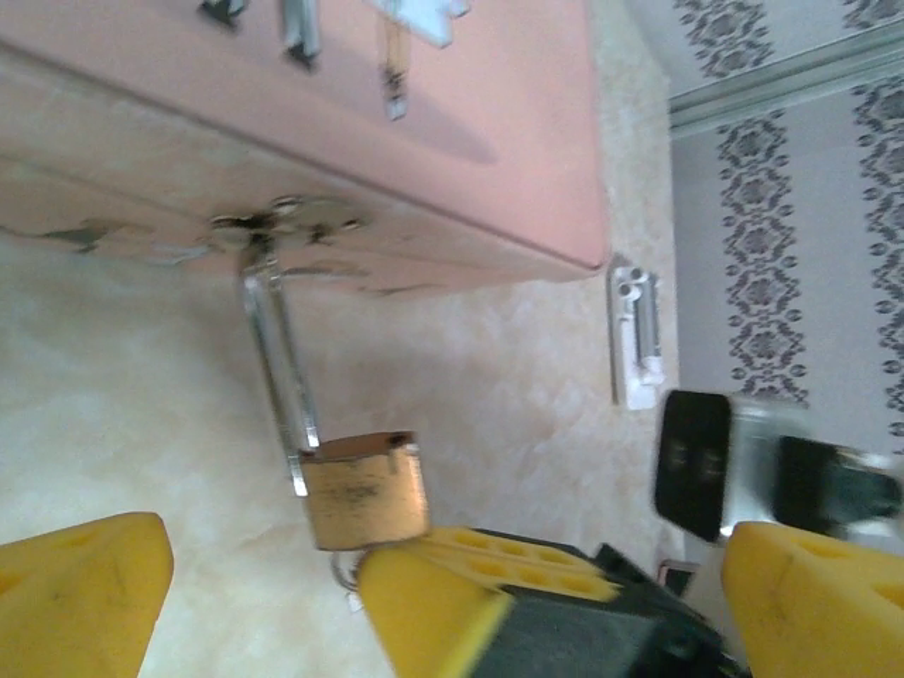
**Question:** What lateral offset separates the brass padlock located at [362, 479] from the gripper's fingertips (mm)?
**Answer:** left: 21 mm

**Question:** Along the gripper's pointing direction, how far is the fingertip plane from the brass padlock located at [362, 479] (mm)?
**Answer:** 38 mm

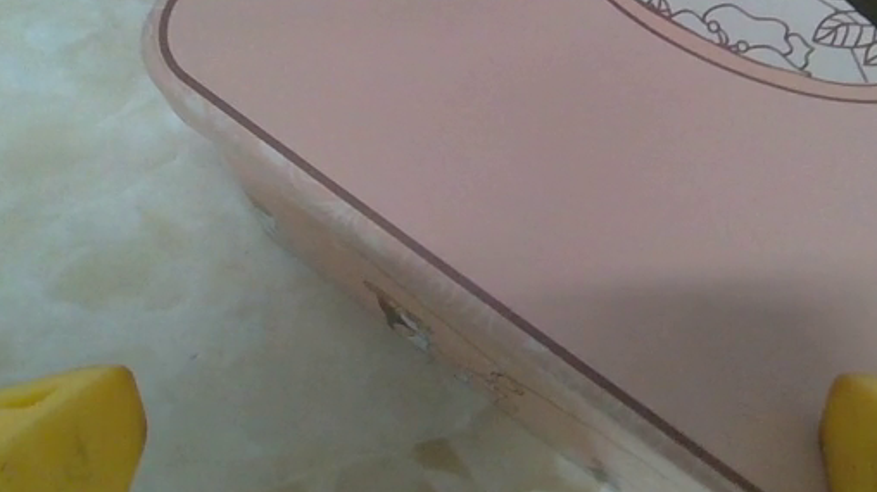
**Question:** What lateral offset separates the pink picture tin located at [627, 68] from the gripper's fingertips (mm)?
**Answer:** right: 25 mm

**Question:** Along the gripper's pointing direction, how far is the fingertip plane from the pink picture tin (mm)?
**Answer:** 45 mm

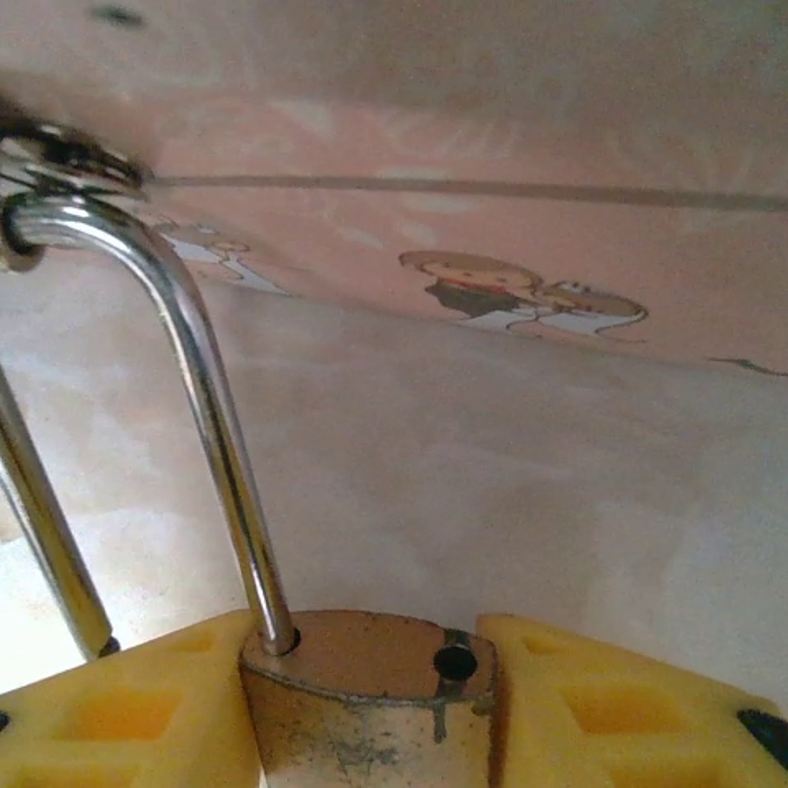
**Question:** What lateral offset separates the shackle from the gripper's fingertips (mm)?
**Answer:** left: 29 mm

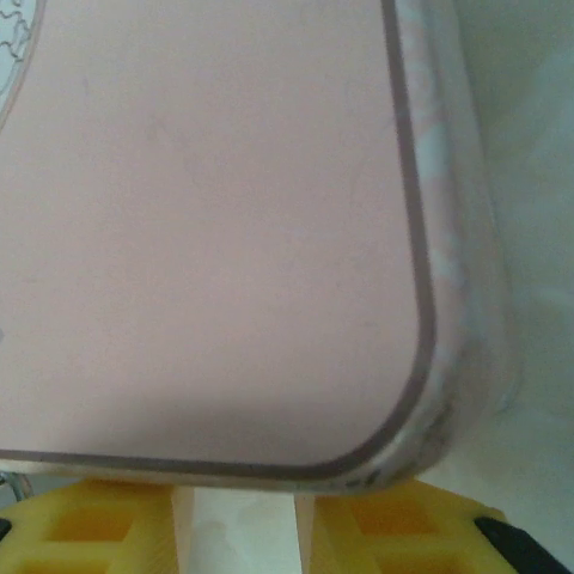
**Question:** What lateral offset separates the pink picture-printed tin box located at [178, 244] from the gripper's fingertips (mm)?
**Answer:** left: 9 mm

